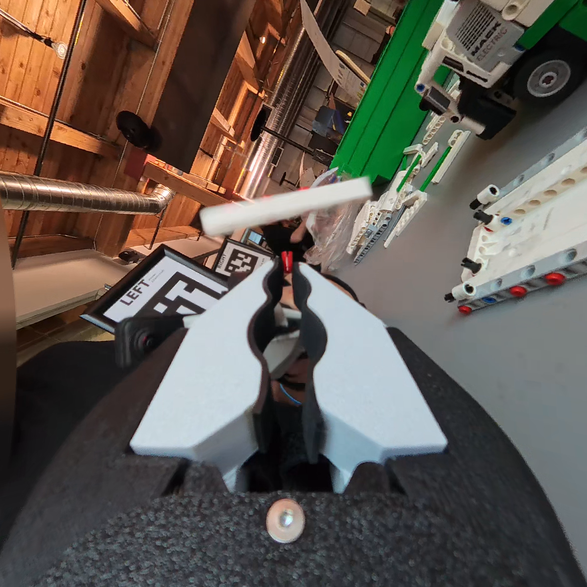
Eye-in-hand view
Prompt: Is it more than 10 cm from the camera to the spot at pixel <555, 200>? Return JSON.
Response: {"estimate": true}

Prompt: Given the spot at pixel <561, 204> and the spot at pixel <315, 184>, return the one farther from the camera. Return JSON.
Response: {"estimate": "spot at pixel <315, 184>"}

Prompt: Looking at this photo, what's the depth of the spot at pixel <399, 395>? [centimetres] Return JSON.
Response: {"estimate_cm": 7.4}

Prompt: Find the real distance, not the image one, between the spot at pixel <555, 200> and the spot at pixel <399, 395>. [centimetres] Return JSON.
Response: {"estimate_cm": 13.5}

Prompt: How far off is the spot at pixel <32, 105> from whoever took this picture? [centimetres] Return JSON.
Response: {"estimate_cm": 285.8}

